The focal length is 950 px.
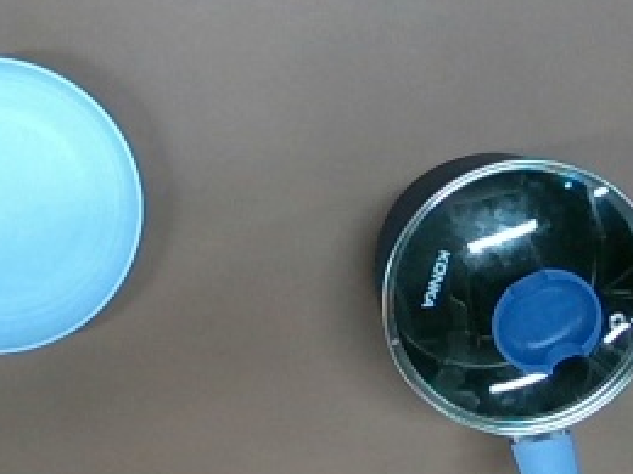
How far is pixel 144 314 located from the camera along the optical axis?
2.138 feet

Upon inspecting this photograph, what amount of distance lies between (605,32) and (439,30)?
0.111m

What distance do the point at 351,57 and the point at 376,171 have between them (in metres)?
0.079

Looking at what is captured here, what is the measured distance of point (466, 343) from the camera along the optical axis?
0.580m

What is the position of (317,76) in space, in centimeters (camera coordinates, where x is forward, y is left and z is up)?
(62.5, 0.0, 10.8)

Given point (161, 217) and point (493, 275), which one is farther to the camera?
point (161, 217)

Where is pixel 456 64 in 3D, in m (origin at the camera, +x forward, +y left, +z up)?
(0.629, -0.093, 0.116)

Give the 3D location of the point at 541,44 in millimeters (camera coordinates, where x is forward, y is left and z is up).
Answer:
(630, -149, 129)

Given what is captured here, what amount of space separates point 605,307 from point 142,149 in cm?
31.1

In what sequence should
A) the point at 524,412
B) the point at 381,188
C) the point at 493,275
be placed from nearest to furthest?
1. the point at 493,275
2. the point at 524,412
3. the point at 381,188

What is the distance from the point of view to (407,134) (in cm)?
63.7

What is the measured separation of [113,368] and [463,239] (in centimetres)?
26.3

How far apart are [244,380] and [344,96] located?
21.0 centimetres

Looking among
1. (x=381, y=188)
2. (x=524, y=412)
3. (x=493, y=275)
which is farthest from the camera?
(x=381, y=188)

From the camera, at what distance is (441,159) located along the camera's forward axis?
0.643 metres

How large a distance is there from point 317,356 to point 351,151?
14.5 centimetres

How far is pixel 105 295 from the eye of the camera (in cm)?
62.6

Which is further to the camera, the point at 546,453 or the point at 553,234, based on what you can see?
the point at 546,453

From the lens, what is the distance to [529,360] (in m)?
0.573

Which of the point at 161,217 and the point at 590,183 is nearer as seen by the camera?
the point at 590,183

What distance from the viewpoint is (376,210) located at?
2.123 ft

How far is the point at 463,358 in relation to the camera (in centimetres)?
58.4

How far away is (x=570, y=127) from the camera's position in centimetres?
64.4
